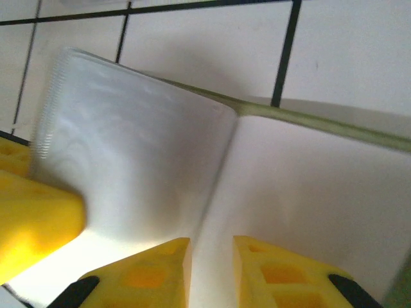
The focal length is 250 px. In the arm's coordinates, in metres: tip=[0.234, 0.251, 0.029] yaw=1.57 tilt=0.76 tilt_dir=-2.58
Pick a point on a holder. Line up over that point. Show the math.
Holder: pixel (308, 180)
Spot straight below the gripper: (229, 242)
Offset right in the image ≈ 0.033 m
Offset up in the image ≈ 0.025 m
Image right, in the arm's axes = (cos(yaw), sin(yaw)) = (cos(1.57), sin(1.57)) = (0.001, 1.000)
Image up, in the arm's axes = (-sin(yaw), cos(yaw)) = (-1.000, 0.001)
Move = offset right · image right + offset up · image up = 0.033 · (0.001, 1.000) + 0.025 · (-1.000, 0.001) = (-0.025, 0.033) m
Goal = tip + move = (0.234, 0.251) + (-0.025, 0.033) = (0.209, 0.284) m
Length of the move = √((-0.025)² + 0.033²) = 0.041 m
Lined up before the move (within 0.02 m)? 0.041 ≥ 0.02, so no
